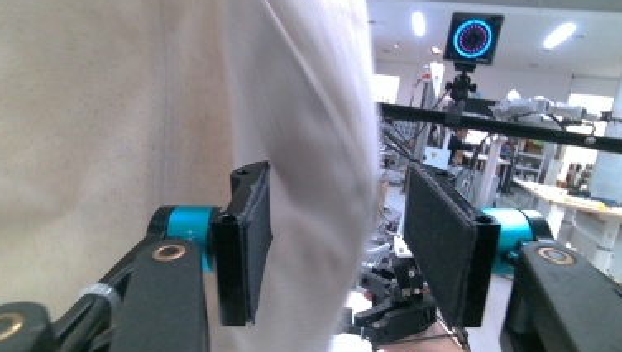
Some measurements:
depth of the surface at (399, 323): 35.6 cm
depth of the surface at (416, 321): 36.0 cm
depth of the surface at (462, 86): 102.5 cm
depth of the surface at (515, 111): 241.6 cm
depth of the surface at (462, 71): 99.8 cm
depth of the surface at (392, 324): 35.5 cm
